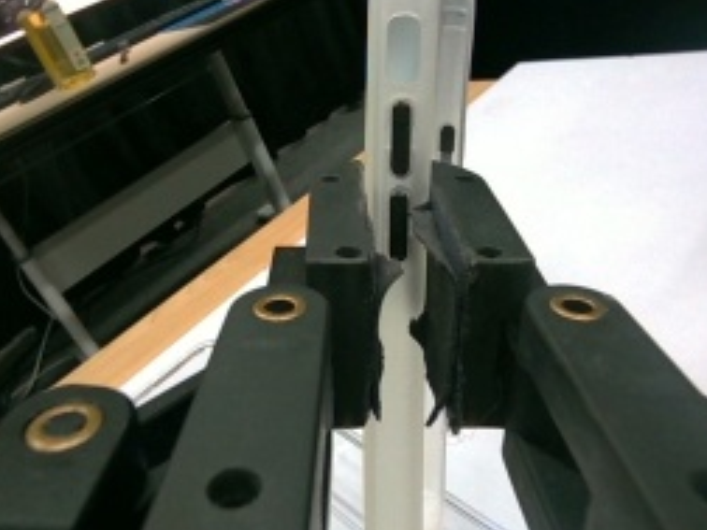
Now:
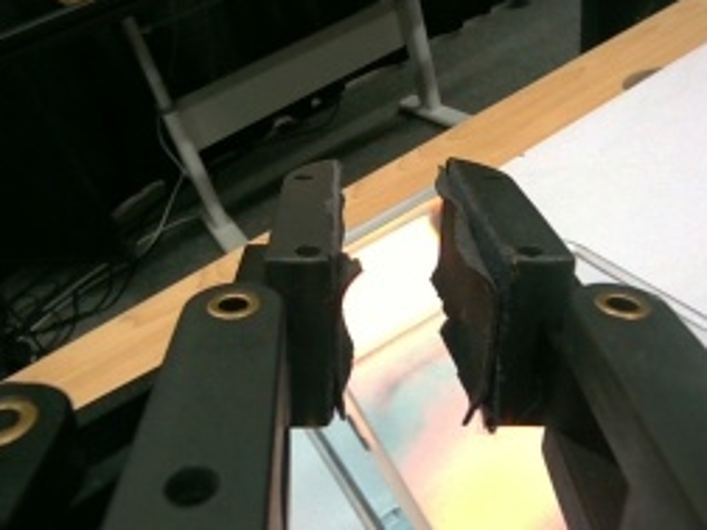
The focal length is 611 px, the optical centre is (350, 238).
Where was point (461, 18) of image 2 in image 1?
[303, 127]
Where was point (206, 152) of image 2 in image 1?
[71, 292]
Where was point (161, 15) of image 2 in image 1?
[8, 170]
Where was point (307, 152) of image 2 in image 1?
[177, 273]
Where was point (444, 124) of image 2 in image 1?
hidden
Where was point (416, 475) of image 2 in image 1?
hidden
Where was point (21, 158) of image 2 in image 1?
out of view
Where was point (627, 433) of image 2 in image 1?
on the gripper
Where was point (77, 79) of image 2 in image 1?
out of view
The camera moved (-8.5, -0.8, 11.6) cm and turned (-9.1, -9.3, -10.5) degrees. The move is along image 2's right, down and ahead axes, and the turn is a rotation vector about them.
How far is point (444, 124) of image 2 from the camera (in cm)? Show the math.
Same point in image 1: hidden, so can't triangulate
Depth by eye ~ 173.7 cm
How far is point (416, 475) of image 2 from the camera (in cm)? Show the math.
Same point in image 1: hidden, so can't triangulate
Depth by eye ~ 22.0 cm
